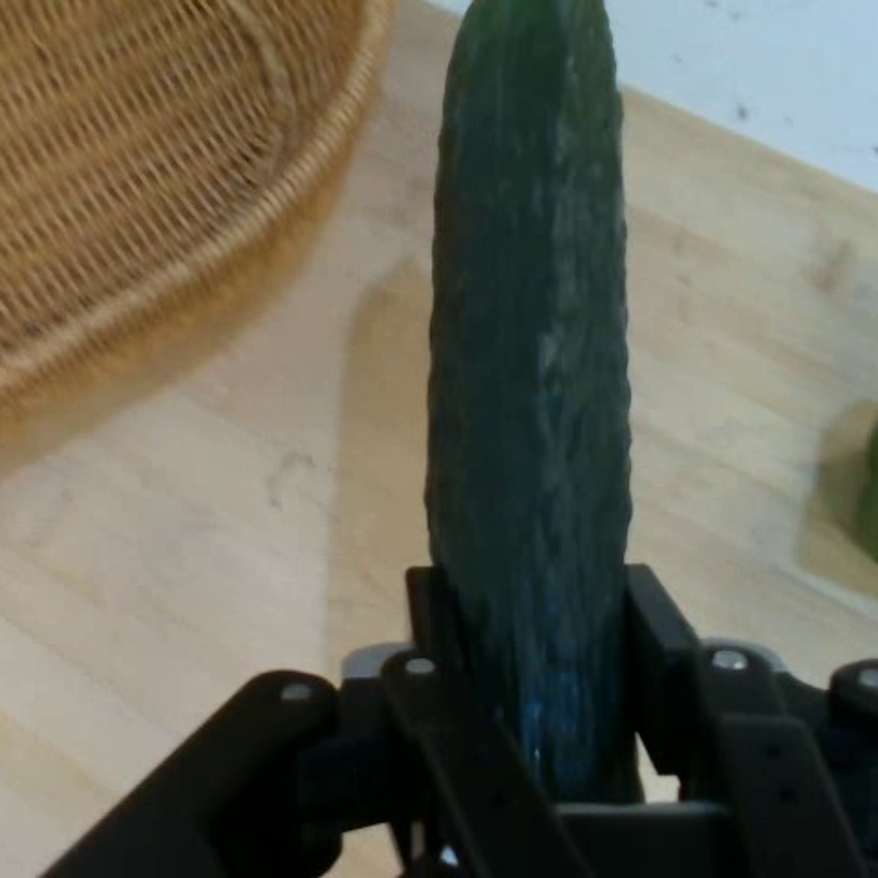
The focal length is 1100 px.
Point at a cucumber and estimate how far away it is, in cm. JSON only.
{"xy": [529, 503], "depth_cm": 16.4}
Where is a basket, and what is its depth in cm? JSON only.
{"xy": [17, 182], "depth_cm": 42.1}
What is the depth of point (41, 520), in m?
0.37
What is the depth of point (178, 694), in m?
0.35
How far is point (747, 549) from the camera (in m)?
0.34
